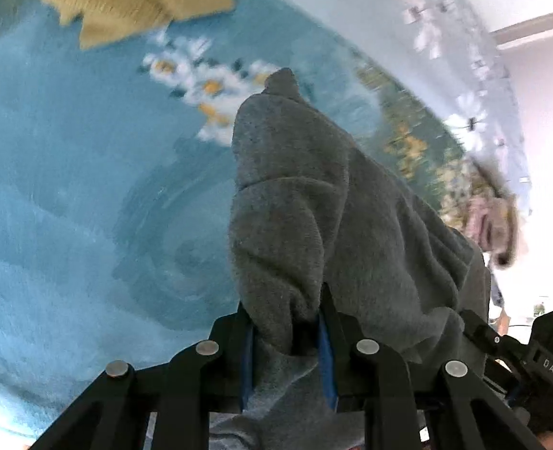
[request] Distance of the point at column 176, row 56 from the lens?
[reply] Approximately 29.8 cm
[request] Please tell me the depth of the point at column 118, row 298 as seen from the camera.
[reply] Approximately 26.4 cm
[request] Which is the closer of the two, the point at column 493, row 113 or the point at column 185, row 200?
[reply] The point at column 185, row 200
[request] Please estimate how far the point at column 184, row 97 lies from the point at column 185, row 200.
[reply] Approximately 12.0 cm
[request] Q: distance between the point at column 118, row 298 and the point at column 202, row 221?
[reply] Approximately 12.4 cm
